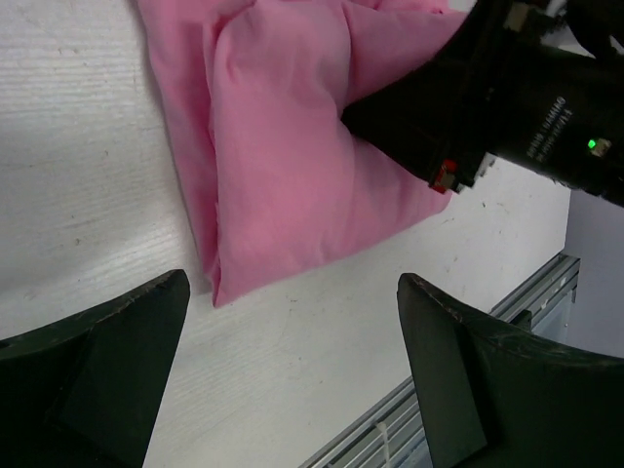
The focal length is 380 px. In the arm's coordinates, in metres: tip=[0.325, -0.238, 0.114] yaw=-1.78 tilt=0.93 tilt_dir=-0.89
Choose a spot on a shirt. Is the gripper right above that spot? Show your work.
Shirt: at (284, 166)
Spot straight below the gripper: (187, 239)
Error right in the image ≈ 0.053 m
Error up in the image ≈ 0.042 m
Image right, in the arm's axes = (cos(yaw), sin(yaw)) = (cos(-1.78), sin(-1.78)) = (-0.208, -0.978)
Image up, in the arm's axes = (-sin(yaw), cos(yaw)) = (0.978, -0.208)
Move = error right × image right + error up × image up = 0.053 × (-0.208, -0.978) + 0.042 × (0.978, -0.208) = (0.030, -0.061) m
Goal = tip + move = (0.325, -0.238) + (0.030, -0.061) = (0.355, -0.299) m
Distance to move = √(0.030² + (-0.061)²) = 0.068 m
Lined up (within 0.02 m)? 0.068 ≥ 0.02, so no
